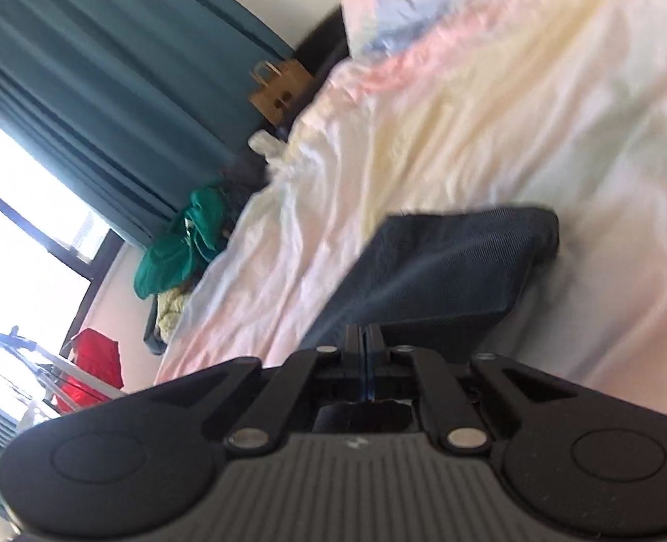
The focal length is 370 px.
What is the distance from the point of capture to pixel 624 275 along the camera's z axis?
146 millimetres

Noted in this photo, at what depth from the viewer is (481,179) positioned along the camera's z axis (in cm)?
28.9

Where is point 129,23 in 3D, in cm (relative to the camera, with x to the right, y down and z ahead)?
(-105.1, -119.0, 134.3)

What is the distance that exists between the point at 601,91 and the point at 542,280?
0.560 feet

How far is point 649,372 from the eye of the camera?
0.114 metres

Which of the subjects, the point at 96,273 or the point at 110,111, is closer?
the point at 110,111

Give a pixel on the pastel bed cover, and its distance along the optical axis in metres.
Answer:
(529, 108), 0.274 metres

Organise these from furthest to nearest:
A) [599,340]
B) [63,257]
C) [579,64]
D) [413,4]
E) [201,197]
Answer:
[63,257], [201,197], [413,4], [579,64], [599,340]

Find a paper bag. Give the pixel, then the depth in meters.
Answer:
(278,88), 1.494 meters

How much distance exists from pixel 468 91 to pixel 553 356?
12.57 inches

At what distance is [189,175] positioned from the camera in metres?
1.597

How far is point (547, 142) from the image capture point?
0.243 metres

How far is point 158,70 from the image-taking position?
1.470 metres

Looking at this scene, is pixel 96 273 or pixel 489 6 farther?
pixel 96 273

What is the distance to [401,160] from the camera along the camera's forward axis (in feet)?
1.339

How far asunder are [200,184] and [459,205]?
154.6cm

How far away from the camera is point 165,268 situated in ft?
4.621

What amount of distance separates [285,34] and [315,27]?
1.087 ft

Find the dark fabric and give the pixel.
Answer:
(449, 273)

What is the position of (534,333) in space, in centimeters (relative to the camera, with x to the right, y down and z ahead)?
(10.6, 3.5, 17.7)
